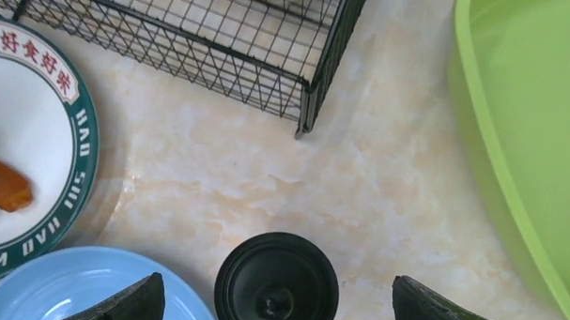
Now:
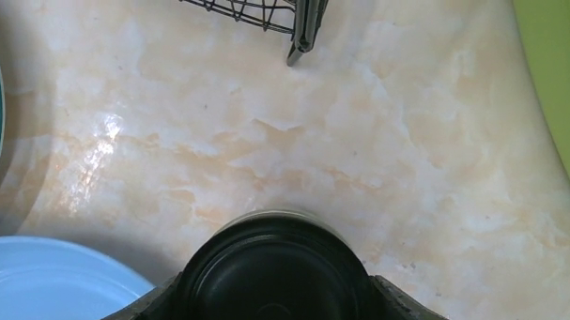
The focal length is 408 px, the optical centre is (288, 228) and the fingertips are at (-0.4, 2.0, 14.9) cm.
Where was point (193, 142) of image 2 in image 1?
[225, 188]
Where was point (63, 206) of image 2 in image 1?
[127, 229]
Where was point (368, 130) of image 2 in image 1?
[351, 186]
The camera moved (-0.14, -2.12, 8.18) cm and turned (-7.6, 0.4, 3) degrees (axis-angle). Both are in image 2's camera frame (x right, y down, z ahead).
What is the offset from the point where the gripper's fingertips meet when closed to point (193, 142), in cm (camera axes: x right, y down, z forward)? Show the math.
Same point in image 1: (225, 188)
Lens distortion: small
With the camera's turn undone = (225, 188) rotated by (7.6, -0.4, -3) degrees = (217, 136)
Parallax in x = 217 - 193 = 24 px
Pixels from centre = 217 - 288 = -71 px
Depth = (focal length × move right - pixels from centre × move ahead) / parallax = (408 × (-0.14) - (-71) × 8.18) / 24 = (-57.12 - (-580.78)) / 24 = 523.66 / 24 = 21.8 cm
Right of the camera = (x - centre x) × depth / focal length = (193 - 288) × 21.8 / 408 = -5.1 cm
Down from the camera = (y - centre y) × depth / focal length = (142 - 228) × 21.8 / 408 = -4.6 cm
From the fingertips = (right, down, depth) - fingertips = (-5.1, -4.6, 21.8) - (-0.4, 2.0, 14.9) = (-4.7, -6.6, 6.9) cm
Would closing now pinch that exact spot? no
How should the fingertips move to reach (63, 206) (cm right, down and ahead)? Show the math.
Same point in image 1: (127, 229)
Lens distortion: small
With the camera's turn undone = (127, 229) rotated by (7.6, -0.4, -3) degrees = (121, 183)
Parallax in x = 121 - 63 = 58 px
Pixels from centre = 121 - 288 = -167 px
Depth = (focal length × move right - pixels from centre × move ahead) / parallax = (408 × (-0.14) - (-167) × 8.18) / 58 = (-57.12 - (-1366.06)) / 58 = 1308.94 / 58 = 22.6 cm
Right of the camera = (x - centre x) × depth / focal length = (63 - 288) × 22.6 / 408 = -12.5 cm
Down from the camera = (y - centre y) × depth / focal length = (206 - 228) × 22.6 / 408 = -1.2 cm
From the fingertips = (right, down, depth) - fingertips = (-12.5, -1.2, 22.6) - (-0.4, 2.0, 14.9) = (-12.1, -3.2, 7.7) cm
Would closing now pinch that exact spot? no
